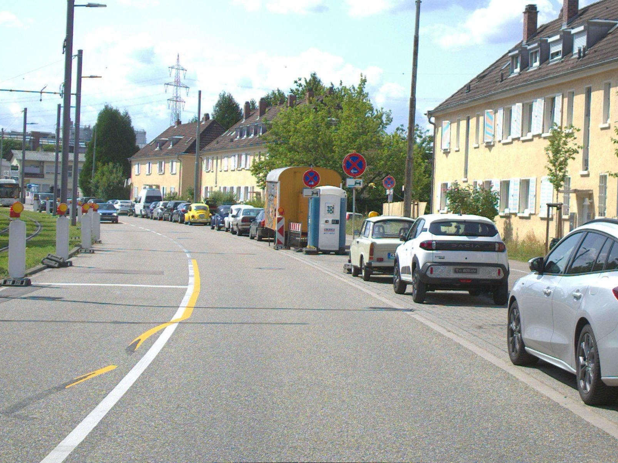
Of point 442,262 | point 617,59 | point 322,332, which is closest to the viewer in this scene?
point 322,332

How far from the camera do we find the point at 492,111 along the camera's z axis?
57.5 metres

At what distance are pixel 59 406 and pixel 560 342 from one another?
4.40m

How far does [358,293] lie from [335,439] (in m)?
15.0

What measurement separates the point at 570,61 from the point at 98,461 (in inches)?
1683

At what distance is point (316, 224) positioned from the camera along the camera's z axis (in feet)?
161

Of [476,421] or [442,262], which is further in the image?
[442,262]

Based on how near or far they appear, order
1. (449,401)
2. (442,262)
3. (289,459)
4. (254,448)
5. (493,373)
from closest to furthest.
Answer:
(289,459) → (254,448) → (449,401) → (493,373) → (442,262)

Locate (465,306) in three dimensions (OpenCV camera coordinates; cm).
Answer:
(247, 117, 2085)

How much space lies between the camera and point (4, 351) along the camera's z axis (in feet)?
44.7

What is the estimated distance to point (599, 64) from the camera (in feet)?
139

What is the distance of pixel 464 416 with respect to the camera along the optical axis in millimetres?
9858

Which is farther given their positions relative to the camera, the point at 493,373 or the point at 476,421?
the point at 493,373

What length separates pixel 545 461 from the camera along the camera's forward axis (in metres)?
8.16

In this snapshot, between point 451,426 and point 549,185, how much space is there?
39915 mm

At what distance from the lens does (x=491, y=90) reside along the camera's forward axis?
58.2 meters

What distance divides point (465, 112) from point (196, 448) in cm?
5455

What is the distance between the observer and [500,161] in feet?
182

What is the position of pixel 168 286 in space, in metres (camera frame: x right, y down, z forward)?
(-2.57, 1.00, 24.16)

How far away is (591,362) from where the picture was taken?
10.4m

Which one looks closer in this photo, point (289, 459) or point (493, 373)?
point (289, 459)

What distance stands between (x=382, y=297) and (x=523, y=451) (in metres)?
14.4

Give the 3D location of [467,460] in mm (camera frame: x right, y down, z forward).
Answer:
(982, 1412, 8207)
